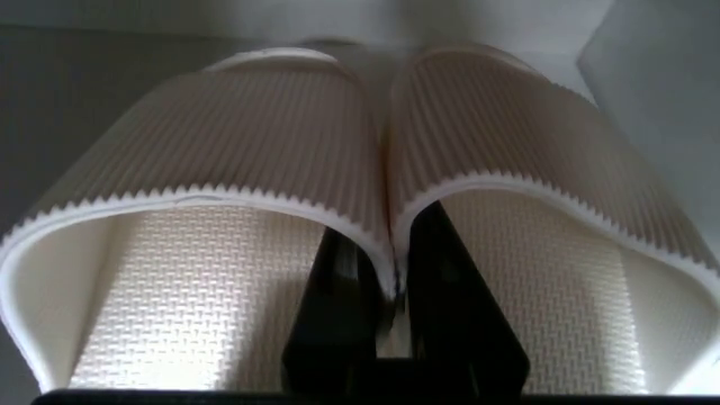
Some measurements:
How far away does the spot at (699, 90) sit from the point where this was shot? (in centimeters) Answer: 25.7
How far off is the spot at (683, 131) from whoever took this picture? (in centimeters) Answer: 27.5
